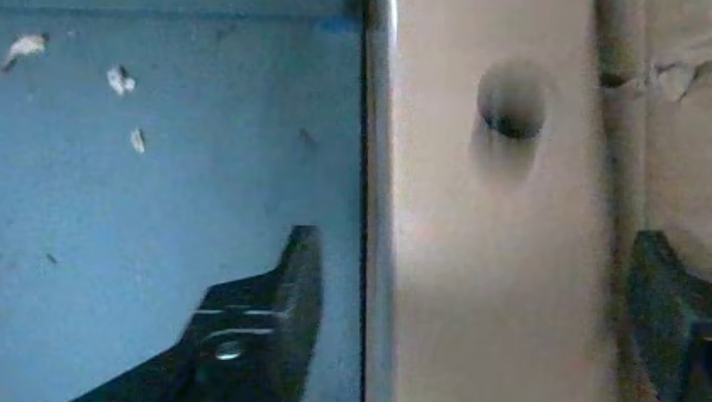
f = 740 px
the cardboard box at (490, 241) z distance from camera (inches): 6.1
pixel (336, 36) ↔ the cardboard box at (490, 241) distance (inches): 6.1
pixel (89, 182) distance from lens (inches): 11.4
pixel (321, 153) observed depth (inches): 11.5
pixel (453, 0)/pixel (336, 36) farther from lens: pixel (336, 36)
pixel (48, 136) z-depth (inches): 11.3
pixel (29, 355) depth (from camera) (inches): 11.6
